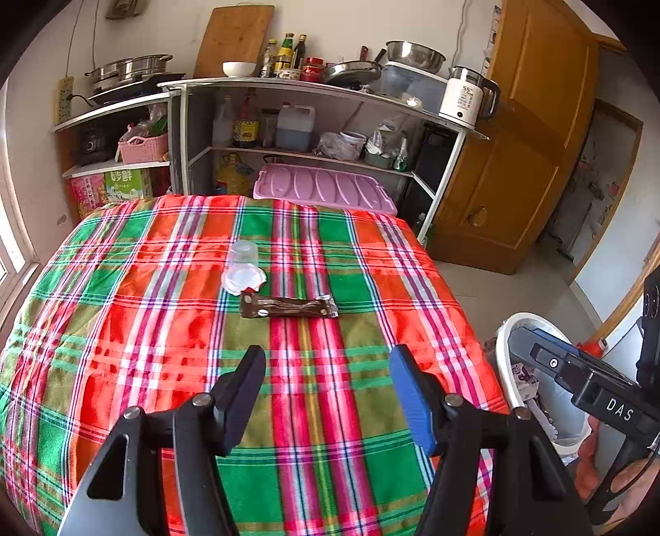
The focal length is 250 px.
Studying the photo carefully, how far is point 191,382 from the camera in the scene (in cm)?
16.9

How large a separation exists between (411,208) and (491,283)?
2.227ft

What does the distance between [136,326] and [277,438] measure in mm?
164

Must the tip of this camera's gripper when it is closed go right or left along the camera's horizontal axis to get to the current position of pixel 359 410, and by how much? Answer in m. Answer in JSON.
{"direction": "right", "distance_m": 0.027}

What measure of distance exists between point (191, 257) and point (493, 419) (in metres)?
0.306

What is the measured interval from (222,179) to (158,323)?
110.3 cm

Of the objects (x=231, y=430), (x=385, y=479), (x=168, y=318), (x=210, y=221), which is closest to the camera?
(x=231, y=430)

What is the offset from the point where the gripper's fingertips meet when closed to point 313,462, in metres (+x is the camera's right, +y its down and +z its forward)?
(-0.009, 0.092, 0.016)

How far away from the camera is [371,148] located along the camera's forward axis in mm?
1030

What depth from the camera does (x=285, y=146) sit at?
1011mm

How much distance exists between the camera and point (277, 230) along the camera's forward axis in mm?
330

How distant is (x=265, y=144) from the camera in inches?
39.84

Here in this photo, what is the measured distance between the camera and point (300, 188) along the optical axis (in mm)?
889

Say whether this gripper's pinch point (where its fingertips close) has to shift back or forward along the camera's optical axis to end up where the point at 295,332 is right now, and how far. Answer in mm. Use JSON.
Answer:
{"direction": "forward", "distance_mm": 97}

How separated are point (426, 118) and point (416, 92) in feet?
0.509

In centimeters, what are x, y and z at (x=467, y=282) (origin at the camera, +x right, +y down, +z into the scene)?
(77.2, -0.5, 123.2)

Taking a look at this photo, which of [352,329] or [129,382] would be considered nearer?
[129,382]

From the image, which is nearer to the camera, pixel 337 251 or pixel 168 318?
pixel 168 318

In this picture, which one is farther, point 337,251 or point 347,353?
point 337,251

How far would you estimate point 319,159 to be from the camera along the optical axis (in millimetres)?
1125

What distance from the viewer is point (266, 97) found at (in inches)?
34.84

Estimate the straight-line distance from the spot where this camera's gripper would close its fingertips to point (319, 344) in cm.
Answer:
9.3

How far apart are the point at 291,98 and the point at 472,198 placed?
980 mm

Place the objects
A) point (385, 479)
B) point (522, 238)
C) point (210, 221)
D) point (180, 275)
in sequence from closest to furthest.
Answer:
point (385, 479) → point (180, 275) → point (210, 221) → point (522, 238)

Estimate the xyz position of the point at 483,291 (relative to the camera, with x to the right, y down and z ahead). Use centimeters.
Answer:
(86.7, 4.5, 121.2)

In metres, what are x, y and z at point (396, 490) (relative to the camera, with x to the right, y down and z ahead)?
(0.052, 0.152, 0.136)

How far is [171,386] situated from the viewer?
6.37 inches
